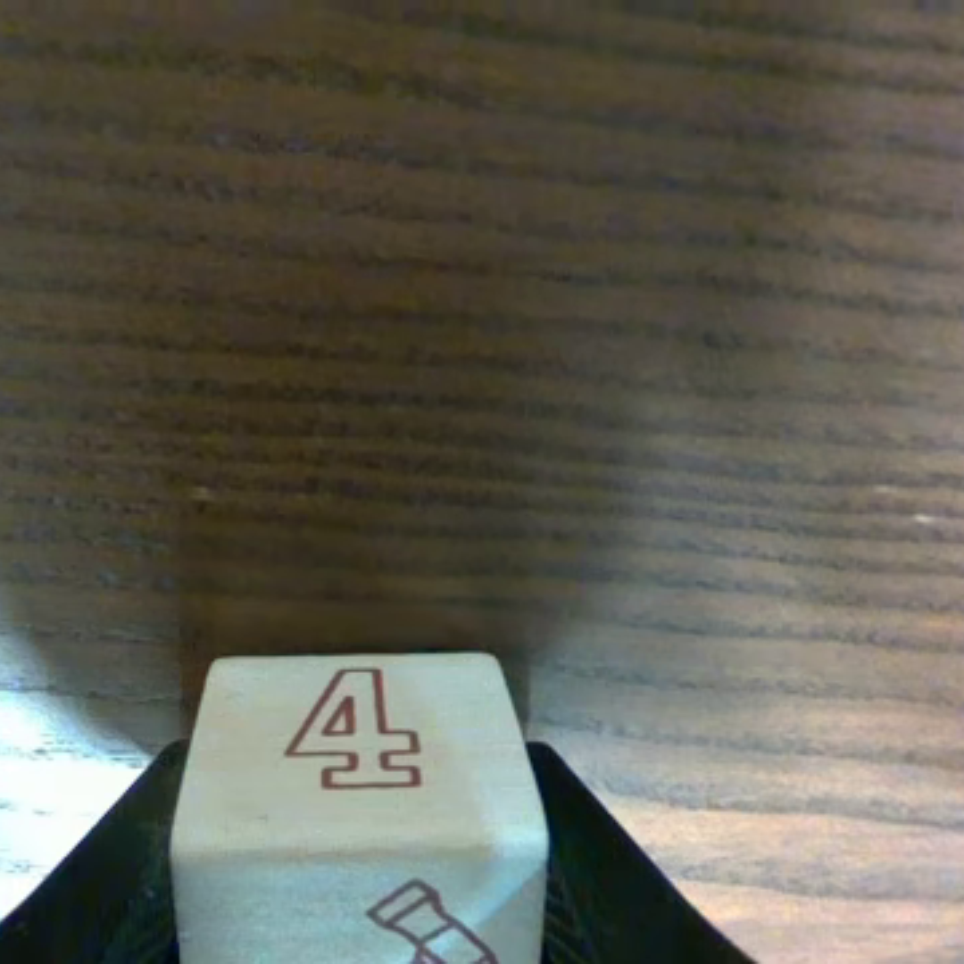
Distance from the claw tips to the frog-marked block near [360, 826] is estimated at 2.5 cm.
